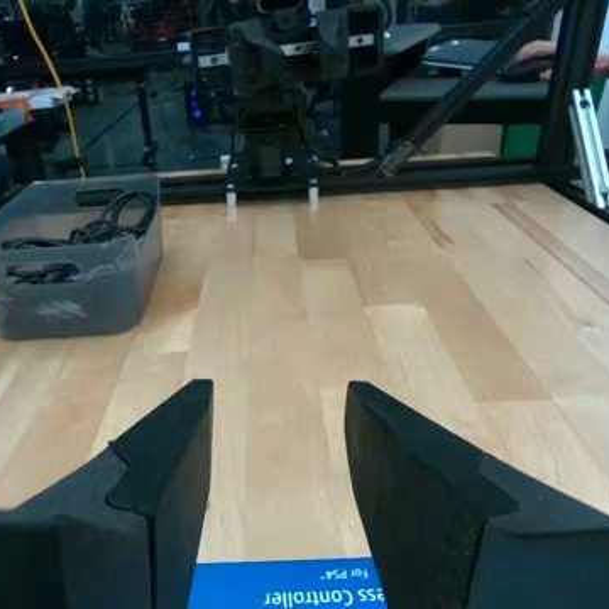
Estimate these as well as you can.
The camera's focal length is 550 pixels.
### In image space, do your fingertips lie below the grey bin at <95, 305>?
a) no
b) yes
b

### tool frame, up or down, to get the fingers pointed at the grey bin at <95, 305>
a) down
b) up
a

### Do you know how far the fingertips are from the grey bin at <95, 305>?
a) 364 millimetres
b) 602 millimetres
a

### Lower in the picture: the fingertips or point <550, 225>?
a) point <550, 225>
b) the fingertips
b

